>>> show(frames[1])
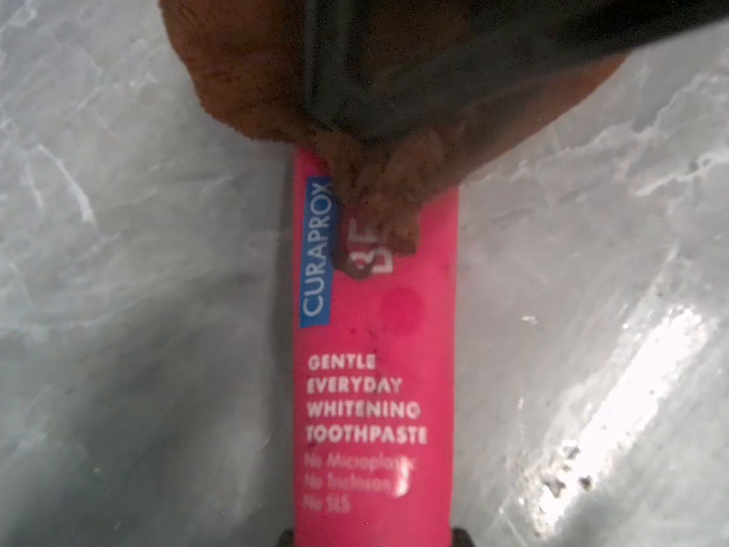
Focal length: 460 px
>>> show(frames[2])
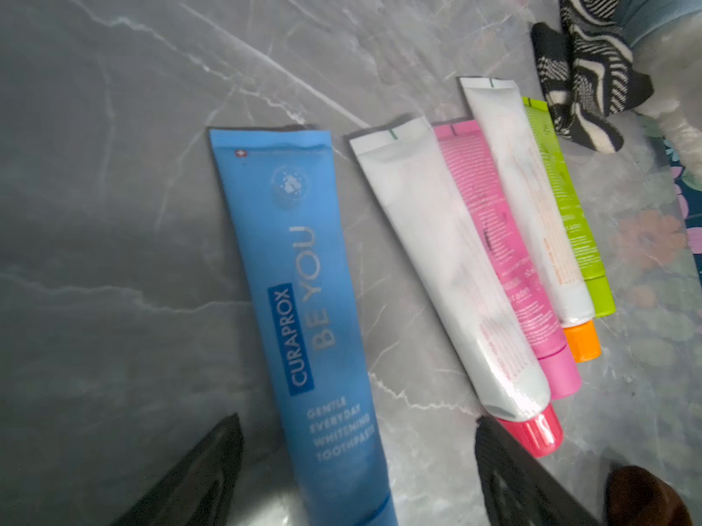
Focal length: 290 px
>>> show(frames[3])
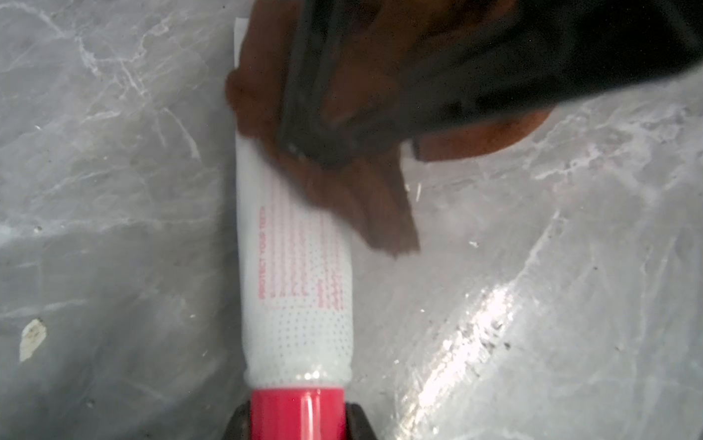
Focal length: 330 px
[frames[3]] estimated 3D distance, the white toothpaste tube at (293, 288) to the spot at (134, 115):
10.2 cm
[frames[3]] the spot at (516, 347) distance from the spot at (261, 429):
9.5 cm
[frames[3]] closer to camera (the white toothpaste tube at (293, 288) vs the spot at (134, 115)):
The white toothpaste tube at (293, 288)
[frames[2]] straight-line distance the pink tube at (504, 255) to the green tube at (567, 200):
7.7 cm
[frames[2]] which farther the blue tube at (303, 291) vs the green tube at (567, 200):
The green tube
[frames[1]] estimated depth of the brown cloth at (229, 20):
9.2 cm
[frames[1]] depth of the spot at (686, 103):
11.4 cm
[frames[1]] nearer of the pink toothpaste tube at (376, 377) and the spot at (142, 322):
The pink toothpaste tube at (376, 377)
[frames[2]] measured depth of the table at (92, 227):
9.0 cm
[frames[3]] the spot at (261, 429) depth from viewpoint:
8.2 cm
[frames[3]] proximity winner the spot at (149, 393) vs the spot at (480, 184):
The spot at (149, 393)
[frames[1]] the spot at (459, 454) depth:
10.4 cm
